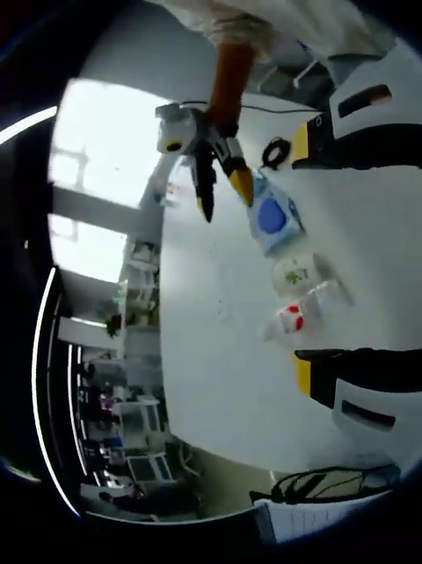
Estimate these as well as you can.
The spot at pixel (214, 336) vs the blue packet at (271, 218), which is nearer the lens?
the blue packet at (271, 218)
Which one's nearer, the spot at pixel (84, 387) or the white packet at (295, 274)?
the white packet at (295, 274)
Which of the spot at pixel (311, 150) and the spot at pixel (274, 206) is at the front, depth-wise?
the spot at pixel (311, 150)
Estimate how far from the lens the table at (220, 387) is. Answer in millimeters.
approximately 453 millimeters
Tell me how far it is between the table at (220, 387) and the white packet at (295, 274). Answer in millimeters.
approximately 391 millimeters
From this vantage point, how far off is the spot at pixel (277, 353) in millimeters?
approximately 341 millimeters
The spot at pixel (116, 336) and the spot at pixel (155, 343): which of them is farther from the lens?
the spot at pixel (116, 336)
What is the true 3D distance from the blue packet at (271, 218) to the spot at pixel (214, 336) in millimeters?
approximately 376 millimeters
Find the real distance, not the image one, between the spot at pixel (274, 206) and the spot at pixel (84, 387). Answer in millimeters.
approximately 3392 millimeters
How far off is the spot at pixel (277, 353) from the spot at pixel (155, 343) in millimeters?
approximately 1105 millimeters
